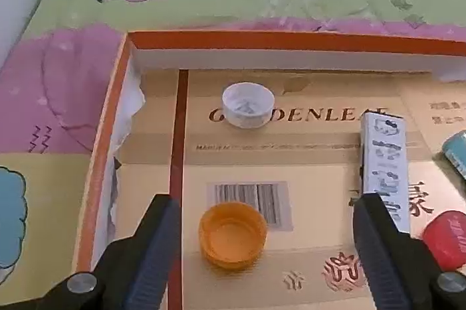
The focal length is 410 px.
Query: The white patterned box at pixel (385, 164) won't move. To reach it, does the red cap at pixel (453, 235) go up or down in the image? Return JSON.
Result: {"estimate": "up"}
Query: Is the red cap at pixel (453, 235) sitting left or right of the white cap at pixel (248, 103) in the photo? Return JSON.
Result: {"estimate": "right"}
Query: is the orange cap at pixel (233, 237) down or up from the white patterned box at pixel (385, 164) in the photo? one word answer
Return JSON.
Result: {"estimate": "down"}
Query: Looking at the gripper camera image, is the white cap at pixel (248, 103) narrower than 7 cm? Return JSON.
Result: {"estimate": true}
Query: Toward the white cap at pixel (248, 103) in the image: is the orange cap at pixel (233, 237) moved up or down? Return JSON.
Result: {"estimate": "up"}
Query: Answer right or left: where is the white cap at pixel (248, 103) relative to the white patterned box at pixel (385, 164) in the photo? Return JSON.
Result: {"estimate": "left"}
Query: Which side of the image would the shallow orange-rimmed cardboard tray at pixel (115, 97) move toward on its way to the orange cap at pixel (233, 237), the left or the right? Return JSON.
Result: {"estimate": "right"}
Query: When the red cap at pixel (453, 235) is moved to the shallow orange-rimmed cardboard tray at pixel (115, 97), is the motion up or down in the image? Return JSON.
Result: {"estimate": "up"}
